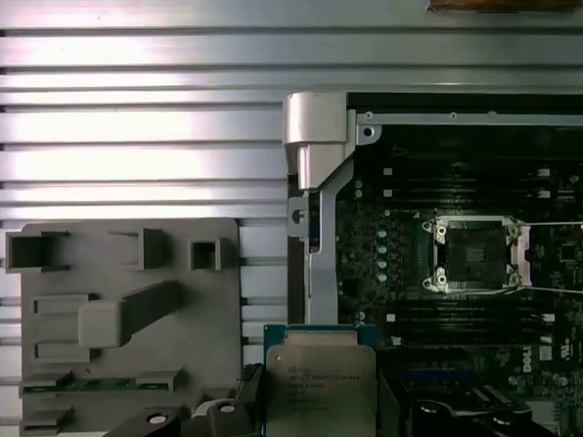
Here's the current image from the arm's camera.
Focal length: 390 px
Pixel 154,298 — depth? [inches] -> 12.9 in.
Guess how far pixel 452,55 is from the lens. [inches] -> 15.8 in.
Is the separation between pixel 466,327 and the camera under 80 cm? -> Yep.
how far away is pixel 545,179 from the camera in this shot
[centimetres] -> 35.7 cm.
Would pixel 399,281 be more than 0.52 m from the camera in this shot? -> Nope.
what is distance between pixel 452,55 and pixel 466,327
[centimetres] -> 27.7 cm.
